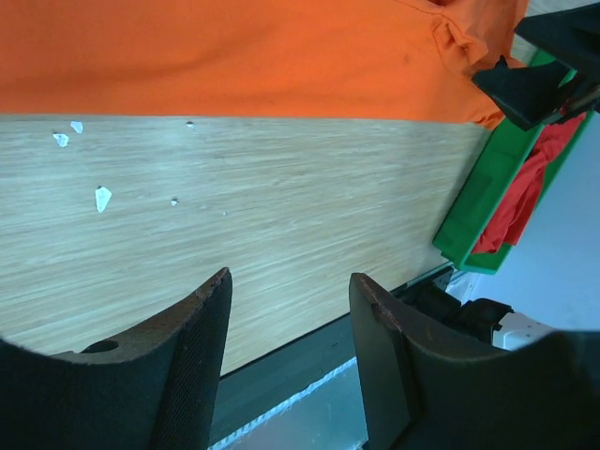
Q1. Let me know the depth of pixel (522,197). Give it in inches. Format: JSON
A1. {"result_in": 26.8}

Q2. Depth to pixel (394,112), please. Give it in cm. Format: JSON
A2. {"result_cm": 36.8}

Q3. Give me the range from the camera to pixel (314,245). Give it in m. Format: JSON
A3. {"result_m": 0.391}

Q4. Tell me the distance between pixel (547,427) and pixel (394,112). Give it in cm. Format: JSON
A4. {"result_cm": 36.3}

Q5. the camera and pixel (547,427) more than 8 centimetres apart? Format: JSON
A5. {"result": false}

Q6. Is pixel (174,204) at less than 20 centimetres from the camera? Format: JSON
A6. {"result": false}

